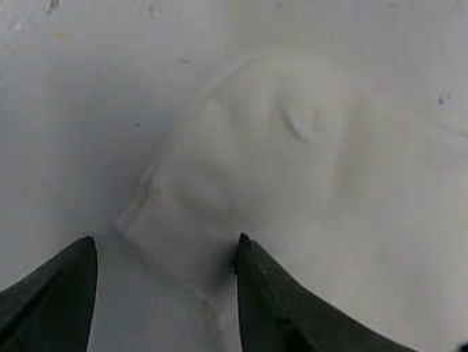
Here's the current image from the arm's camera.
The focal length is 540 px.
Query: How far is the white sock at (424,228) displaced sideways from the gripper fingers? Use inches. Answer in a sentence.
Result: Measured sideways from the fingers, the position of the white sock at (424,228) is 3.1 in to the right.
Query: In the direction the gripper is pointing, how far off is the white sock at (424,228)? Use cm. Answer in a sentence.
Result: The remaining forward travel before the fingers are even with the white sock at (424,228) is 1.3 cm.
